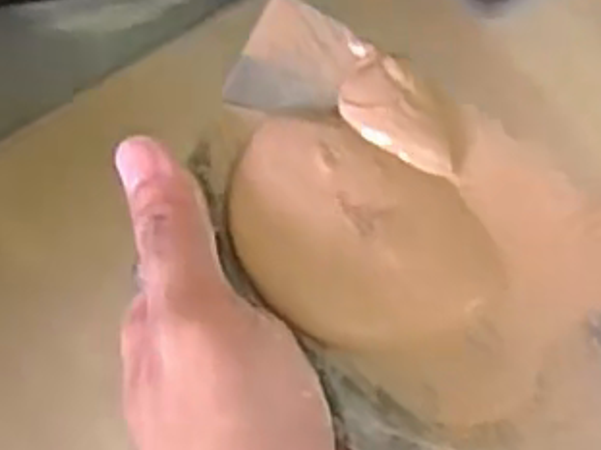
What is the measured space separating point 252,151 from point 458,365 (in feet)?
0.275

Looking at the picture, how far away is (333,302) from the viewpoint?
312 mm

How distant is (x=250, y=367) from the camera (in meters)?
0.288

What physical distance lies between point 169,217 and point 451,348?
0.082 m

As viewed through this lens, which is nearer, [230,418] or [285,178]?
[230,418]

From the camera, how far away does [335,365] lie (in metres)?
0.310

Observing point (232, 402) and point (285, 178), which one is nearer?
point (232, 402)

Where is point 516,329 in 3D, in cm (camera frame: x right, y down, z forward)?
(5.6, 2.7, 30.3)

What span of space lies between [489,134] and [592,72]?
0.470 m

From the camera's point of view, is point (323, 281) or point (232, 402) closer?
point (232, 402)

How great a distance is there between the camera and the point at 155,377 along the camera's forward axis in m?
0.295

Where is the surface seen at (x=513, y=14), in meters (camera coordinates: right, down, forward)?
(0.139, -0.138, 0.764)

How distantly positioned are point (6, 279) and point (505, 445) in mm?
514

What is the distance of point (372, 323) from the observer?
309 mm

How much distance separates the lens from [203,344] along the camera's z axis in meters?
0.291

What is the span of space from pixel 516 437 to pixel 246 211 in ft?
0.313

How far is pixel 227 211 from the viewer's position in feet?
1.087

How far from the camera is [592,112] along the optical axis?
0.749m

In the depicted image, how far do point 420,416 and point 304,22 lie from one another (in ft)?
0.389

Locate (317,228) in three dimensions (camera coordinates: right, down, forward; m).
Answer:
(0.005, 0.001, 0.316)

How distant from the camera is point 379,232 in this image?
311 mm
